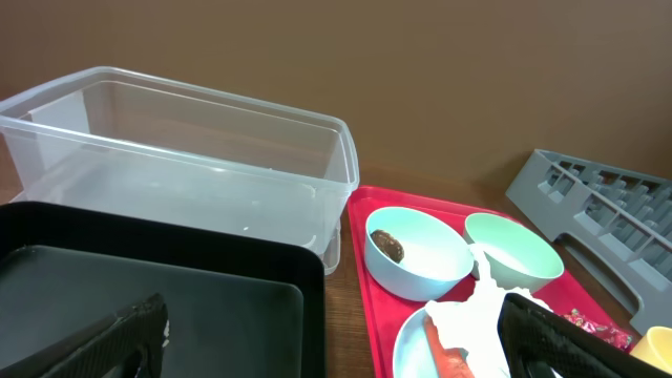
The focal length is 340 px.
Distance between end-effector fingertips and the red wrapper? approx. 42.5 centimetres
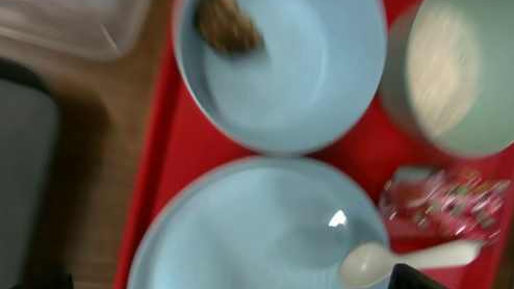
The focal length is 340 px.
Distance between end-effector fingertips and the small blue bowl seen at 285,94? approx. 15.9 centimetres
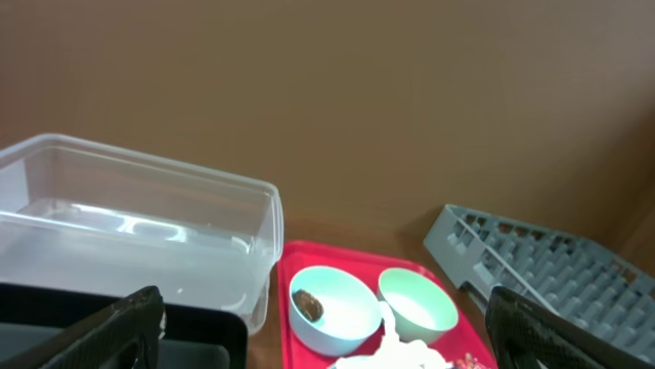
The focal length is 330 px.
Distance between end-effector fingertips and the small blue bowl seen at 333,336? approx. 29.1 centimetres
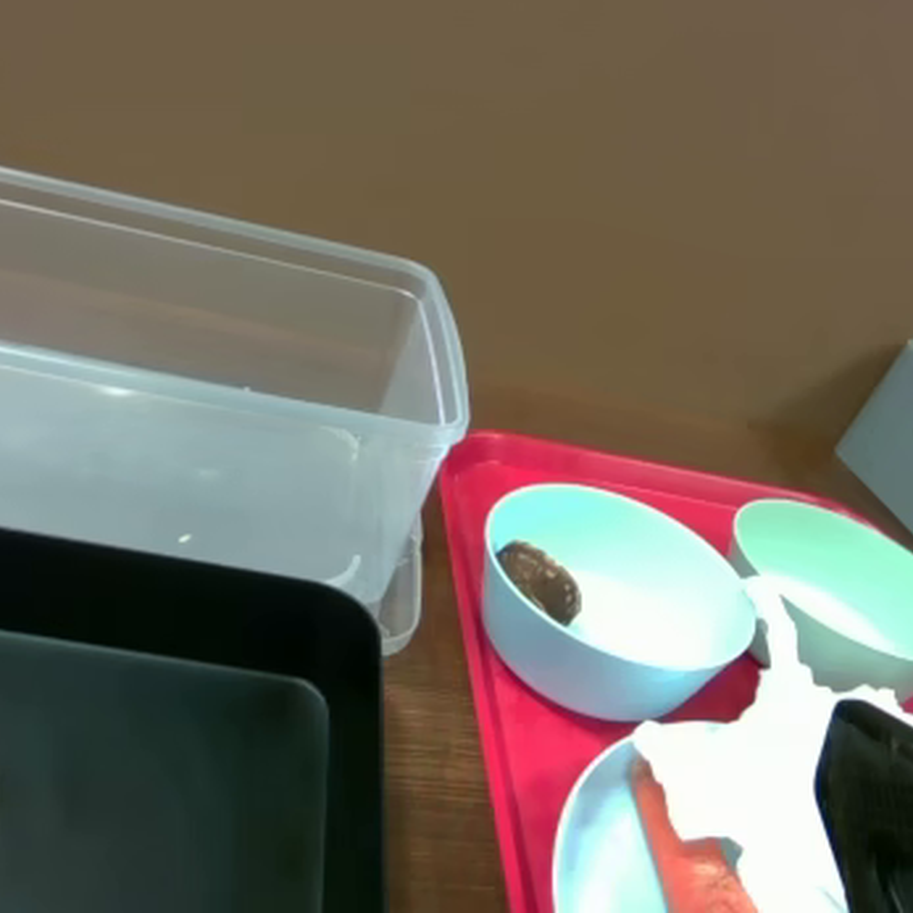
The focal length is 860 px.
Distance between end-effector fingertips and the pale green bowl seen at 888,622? approx. 43.3 centimetres
